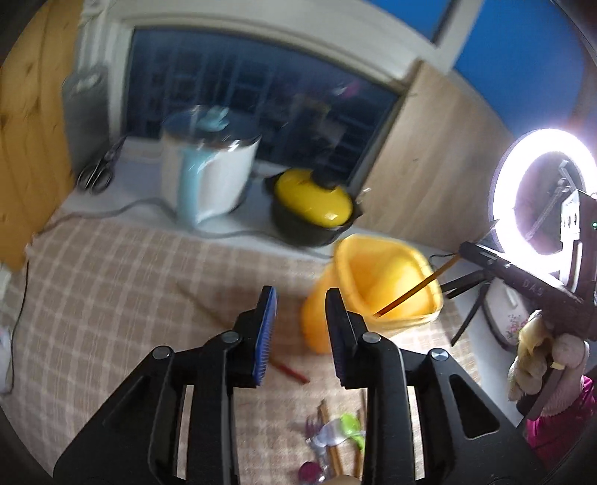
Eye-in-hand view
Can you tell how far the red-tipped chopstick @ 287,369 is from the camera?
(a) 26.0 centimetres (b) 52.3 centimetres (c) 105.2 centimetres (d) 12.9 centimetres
a
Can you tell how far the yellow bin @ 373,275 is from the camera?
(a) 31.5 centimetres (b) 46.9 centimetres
a
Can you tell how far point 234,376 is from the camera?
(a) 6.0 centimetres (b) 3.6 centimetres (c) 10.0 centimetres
a
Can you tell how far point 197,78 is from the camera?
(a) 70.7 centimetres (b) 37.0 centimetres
b
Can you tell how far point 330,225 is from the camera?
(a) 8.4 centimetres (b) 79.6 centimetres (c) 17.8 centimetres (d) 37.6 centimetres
d
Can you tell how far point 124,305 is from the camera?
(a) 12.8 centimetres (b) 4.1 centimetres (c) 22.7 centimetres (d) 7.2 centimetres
c
